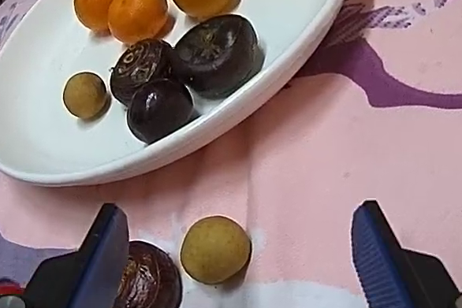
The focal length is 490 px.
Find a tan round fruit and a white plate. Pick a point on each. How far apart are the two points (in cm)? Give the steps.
Tan round fruit: pixel (217, 245), depth ≈ 16.4 cm
White plate: pixel (28, 135), depth ≈ 27.2 cm
Difference in the image plane ≈ 12.4 cm
Depth difference = 27.2 - 16.4 = 10.8 cm
Distance = √(difference in the image plane² + depth difference²) = √(12.4² + 10.8²) = 16.4 cm
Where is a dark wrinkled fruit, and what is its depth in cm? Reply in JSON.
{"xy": [147, 302], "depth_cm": 16.3}
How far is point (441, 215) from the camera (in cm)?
15.4
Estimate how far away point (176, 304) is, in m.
0.17
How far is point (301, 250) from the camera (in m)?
0.17
